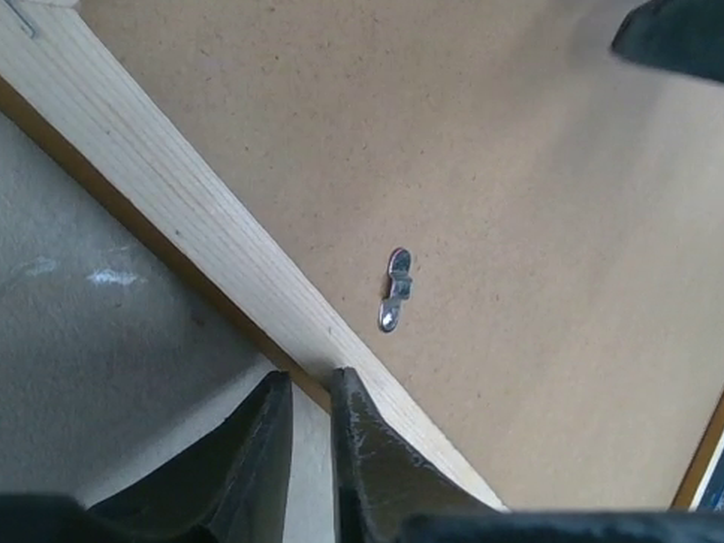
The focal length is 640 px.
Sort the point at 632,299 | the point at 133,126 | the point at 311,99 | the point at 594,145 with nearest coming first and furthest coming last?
the point at 133,126 < the point at 311,99 < the point at 594,145 < the point at 632,299

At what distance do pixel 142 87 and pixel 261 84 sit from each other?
0.086 feet

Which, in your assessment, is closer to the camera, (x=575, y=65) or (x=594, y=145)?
(x=575, y=65)

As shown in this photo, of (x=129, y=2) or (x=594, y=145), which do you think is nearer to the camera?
(x=129, y=2)

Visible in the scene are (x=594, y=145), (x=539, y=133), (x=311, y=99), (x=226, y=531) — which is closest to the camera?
(x=226, y=531)

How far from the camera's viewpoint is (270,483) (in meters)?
0.10

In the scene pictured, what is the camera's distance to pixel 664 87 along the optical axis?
0.27 m

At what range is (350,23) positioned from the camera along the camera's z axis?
0.15 meters

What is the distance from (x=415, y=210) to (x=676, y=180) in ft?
0.58

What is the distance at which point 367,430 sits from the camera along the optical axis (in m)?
0.10

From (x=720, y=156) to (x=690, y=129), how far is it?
4.7 cm

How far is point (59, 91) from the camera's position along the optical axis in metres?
0.10

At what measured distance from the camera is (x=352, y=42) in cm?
14.7

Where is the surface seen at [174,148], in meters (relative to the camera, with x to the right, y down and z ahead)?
(-0.034, -0.022, 0.116)

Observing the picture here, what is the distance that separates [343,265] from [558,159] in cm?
9.9

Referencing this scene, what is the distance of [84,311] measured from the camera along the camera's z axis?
0.409 ft

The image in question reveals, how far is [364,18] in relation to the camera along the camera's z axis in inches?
5.84

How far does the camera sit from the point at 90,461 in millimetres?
133

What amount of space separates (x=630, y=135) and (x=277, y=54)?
17.1 cm

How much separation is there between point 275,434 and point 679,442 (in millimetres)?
352

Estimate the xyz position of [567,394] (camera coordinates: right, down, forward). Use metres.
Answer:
(0.084, 0.050, 0.265)

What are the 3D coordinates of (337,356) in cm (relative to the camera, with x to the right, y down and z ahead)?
(-0.6, 2.1, 15.9)

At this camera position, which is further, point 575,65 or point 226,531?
point 575,65
